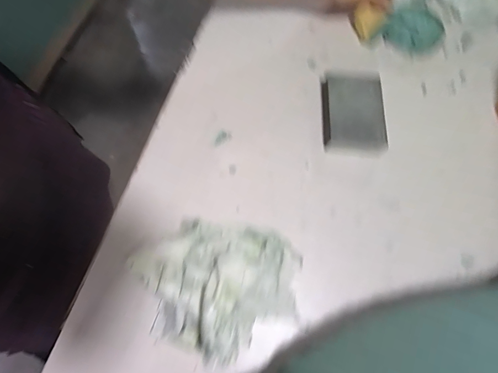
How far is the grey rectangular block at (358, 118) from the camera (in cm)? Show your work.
Edges: (356, 76), (356, 152)
True size ≈ 9.5 cm
Size in pixels = 152 - 76 = 76 px
Focal length ≈ 320 px
Distance = focal length · true size / size in pixels = 320 · 9.5 / 76 = 40.0 cm
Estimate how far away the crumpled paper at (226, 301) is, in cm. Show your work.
Edges: (127, 262), (303, 262)
True size ≈ 16.8 cm
Size in pixels = 303 - 127 = 176 px
Distance = focal length · true size / size in pixels = 320 · 16.8 / 176 = 30.5 cm
